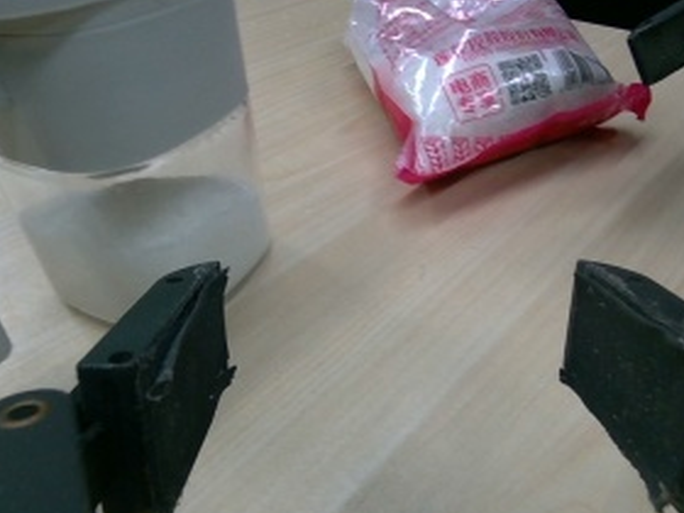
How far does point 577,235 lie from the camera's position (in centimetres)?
22.3

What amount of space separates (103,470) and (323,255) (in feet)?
0.506

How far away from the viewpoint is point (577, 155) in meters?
0.273

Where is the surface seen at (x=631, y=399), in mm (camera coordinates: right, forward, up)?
(43, 77, -21)

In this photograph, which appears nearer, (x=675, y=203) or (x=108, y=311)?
(x=108, y=311)

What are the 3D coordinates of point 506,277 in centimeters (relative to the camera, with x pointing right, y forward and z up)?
(6.4, 20.5, -0.8)

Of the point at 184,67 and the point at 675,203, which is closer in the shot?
the point at 184,67

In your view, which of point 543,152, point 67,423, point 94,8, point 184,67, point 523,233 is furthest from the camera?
point 543,152

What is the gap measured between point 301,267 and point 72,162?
9.7cm

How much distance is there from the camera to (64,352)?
7.13 inches

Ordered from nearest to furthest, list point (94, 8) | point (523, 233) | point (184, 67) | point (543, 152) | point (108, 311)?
point (94, 8) → point (184, 67) → point (108, 311) → point (523, 233) → point (543, 152)

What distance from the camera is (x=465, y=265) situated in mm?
210

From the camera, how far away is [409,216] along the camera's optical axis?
0.775ft

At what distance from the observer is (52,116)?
12.9cm

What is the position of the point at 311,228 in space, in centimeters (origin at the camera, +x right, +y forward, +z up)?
(-1.3, 23.2, 1.2)

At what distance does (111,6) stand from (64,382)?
4.54 inches

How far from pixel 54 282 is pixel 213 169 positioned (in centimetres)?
7.1

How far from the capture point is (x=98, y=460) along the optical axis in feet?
0.216

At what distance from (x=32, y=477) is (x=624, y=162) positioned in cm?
28.6

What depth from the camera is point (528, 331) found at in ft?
0.601

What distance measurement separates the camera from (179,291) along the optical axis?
86mm

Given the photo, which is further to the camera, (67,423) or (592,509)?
(592,509)

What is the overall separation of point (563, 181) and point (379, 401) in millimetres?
156
